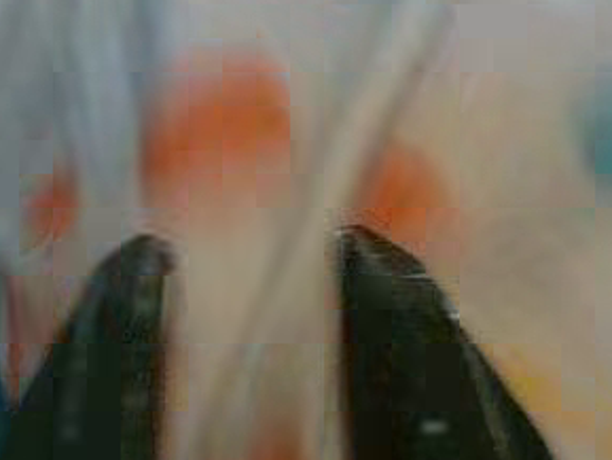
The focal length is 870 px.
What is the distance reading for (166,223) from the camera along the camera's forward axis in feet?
0.428

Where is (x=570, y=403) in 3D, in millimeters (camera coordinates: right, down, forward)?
(32, 21, 112)

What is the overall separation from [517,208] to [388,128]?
0.021 meters

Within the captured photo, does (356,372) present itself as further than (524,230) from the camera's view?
No

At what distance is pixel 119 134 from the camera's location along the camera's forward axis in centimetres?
14.9

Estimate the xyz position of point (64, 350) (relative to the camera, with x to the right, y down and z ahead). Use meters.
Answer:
(-0.024, 0.012, 0.086)

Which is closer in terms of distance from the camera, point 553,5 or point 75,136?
point 553,5

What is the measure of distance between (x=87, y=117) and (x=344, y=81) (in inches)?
2.24

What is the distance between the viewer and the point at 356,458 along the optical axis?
0.091 m

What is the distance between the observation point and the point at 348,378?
0.095 meters

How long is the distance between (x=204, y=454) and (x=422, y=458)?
30 mm

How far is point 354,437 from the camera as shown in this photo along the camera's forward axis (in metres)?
0.091

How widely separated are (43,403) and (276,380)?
1.27 inches

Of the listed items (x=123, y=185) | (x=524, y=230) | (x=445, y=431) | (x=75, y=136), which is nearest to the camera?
(x=445, y=431)

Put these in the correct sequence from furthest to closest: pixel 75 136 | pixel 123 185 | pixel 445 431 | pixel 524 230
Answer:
pixel 75 136, pixel 123 185, pixel 524 230, pixel 445 431

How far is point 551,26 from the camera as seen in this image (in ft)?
0.431

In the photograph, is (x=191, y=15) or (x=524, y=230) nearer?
(x=524, y=230)

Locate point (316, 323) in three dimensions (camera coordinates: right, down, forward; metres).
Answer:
(0.001, 0.011, 0.110)

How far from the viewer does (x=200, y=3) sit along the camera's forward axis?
146mm

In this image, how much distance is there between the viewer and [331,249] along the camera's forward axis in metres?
0.113

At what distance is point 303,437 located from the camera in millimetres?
102

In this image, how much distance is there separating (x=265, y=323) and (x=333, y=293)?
1.2 centimetres

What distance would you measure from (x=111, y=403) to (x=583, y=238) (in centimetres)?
6.8
